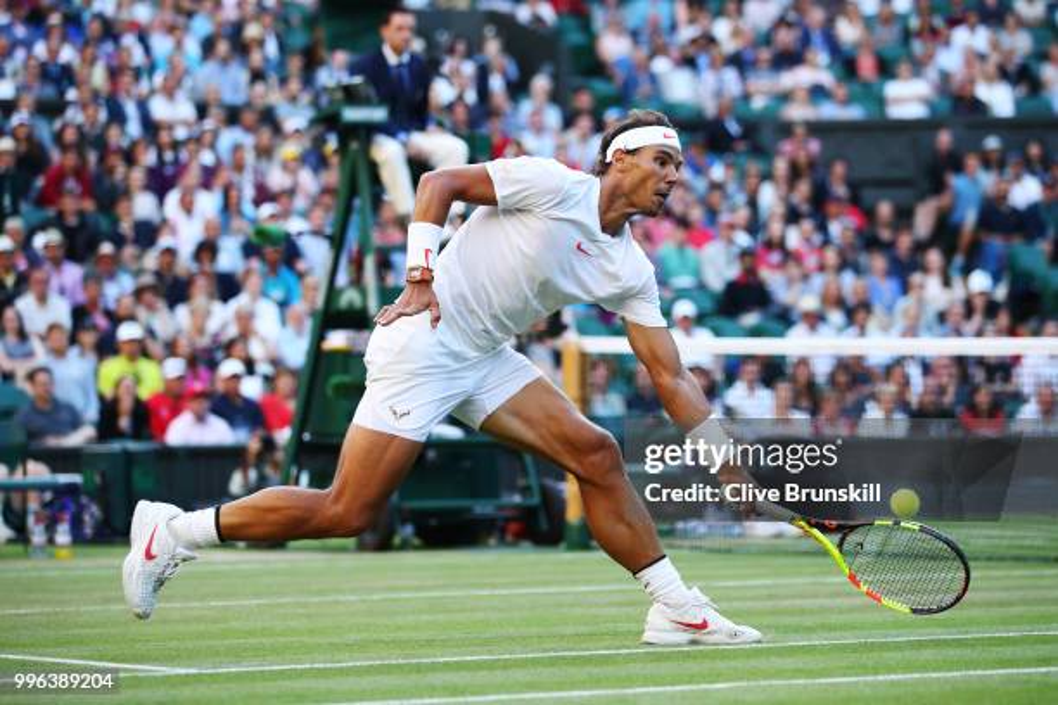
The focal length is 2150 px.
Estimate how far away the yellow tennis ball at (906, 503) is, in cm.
1593.0
